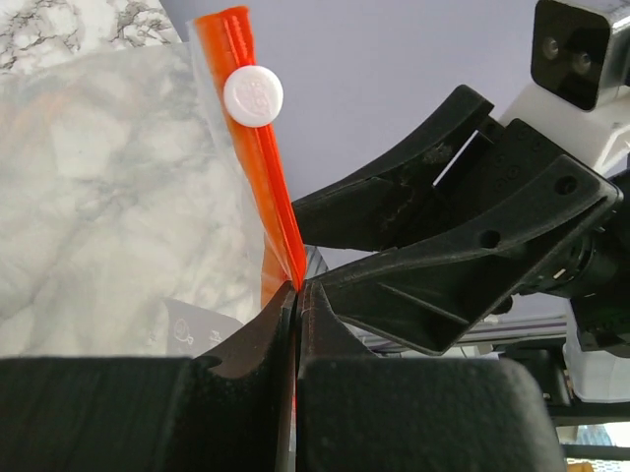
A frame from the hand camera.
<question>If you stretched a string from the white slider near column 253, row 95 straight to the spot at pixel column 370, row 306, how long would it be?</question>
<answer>Roughly 101 mm in a straight line.</answer>
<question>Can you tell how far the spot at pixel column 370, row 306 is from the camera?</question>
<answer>Looks like 167 mm.</answer>
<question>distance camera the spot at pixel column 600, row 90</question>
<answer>156 mm from the camera.</answer>
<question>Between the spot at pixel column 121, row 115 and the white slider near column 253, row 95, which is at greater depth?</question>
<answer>Farther: the spot at pixel column 121, row 115</answer>
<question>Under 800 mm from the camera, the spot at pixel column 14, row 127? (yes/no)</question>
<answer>Yes.</answer>
